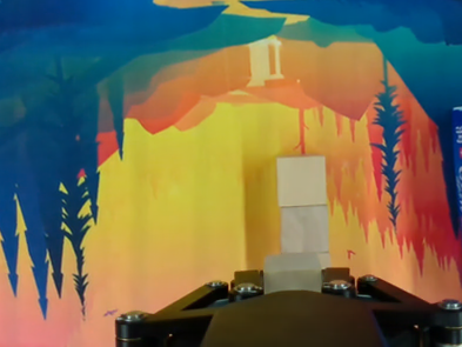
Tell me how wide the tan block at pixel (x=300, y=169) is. 28 millimeters
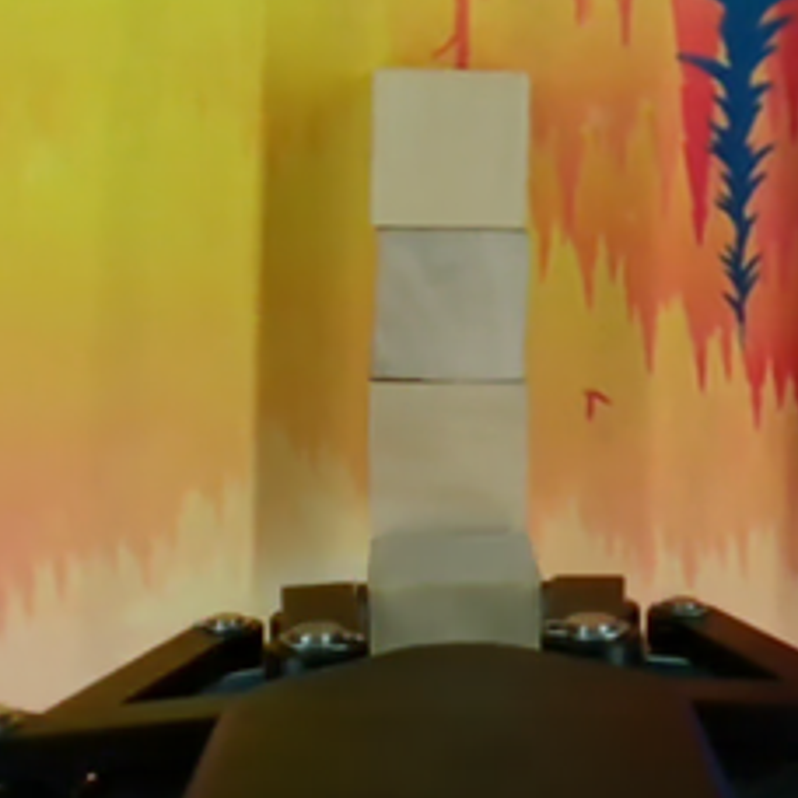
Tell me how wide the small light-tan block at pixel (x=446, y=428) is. 29 millimeters
